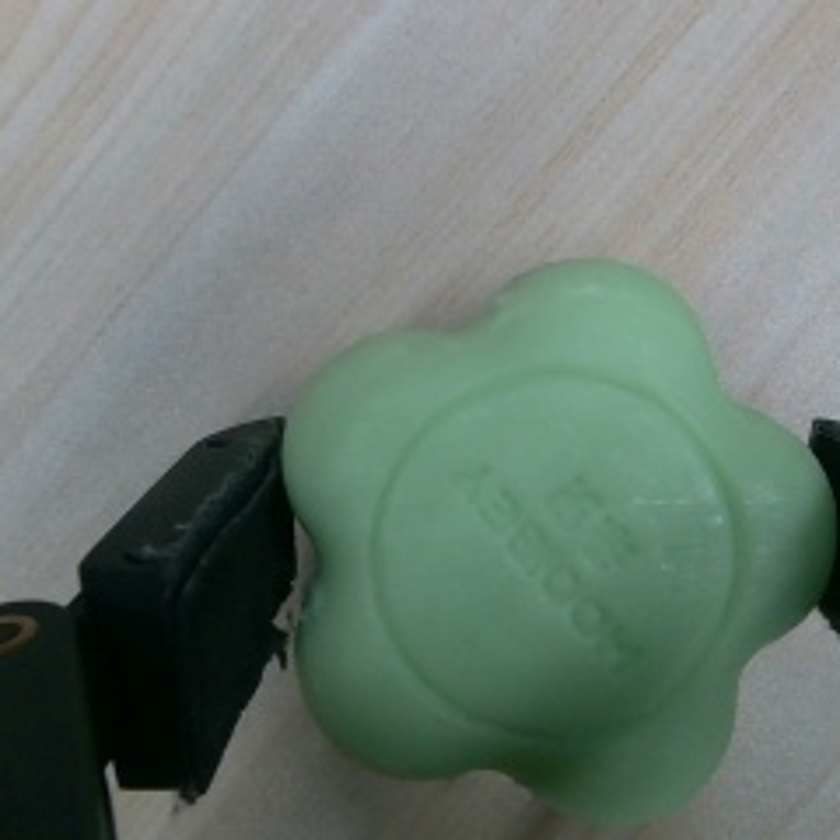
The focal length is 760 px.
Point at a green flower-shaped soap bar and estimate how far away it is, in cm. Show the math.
Position in the image: (568, 516)
Edges: (313, 542), (831, 542)
Apparent span = 831 - 313 = 518 px
True span ≈ 4.9 cm
Depth = focal length × true span / apparent span = 760 × 4.9 / 518 = 7.2 cm
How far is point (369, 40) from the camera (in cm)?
11.6
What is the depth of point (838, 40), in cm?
11.7
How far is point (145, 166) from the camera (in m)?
0.12
